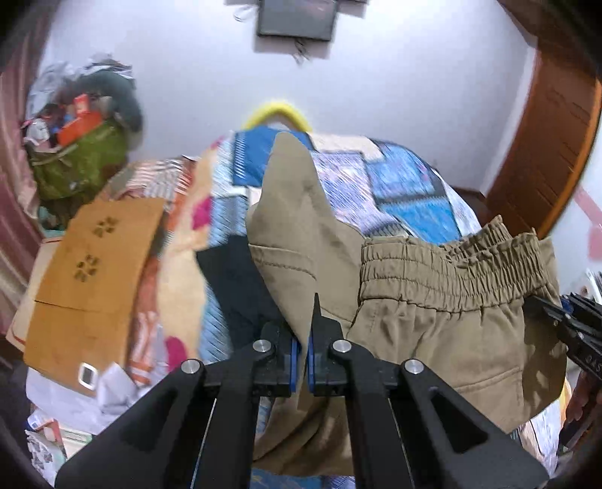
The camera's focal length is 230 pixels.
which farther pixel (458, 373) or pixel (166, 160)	pixel (166, 160)
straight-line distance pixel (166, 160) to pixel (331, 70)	101.6 centimetres
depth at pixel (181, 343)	27.7 centimetres
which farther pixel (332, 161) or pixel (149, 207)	pixel (332, 161)
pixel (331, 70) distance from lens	105.6 centimetres
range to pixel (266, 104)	116.4 centimetres
